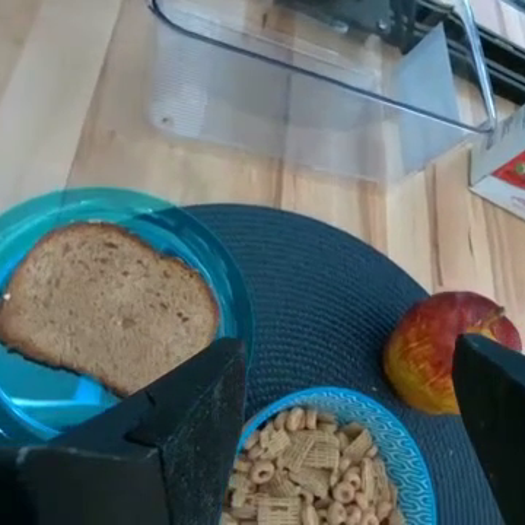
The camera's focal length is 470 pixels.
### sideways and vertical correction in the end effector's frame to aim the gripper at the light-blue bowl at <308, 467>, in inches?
In the end effector's frame, pointing the fingers straight at the light-blue bowl at <308, 467> calls for a shift of 0.5 inches to the left and 4.7 inches down.

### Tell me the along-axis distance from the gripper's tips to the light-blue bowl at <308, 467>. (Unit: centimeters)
Along the gripper's pointing direction, the light-blue bowl at <308, 467> lies ahead of the fingertips by 8.7 centimeters.

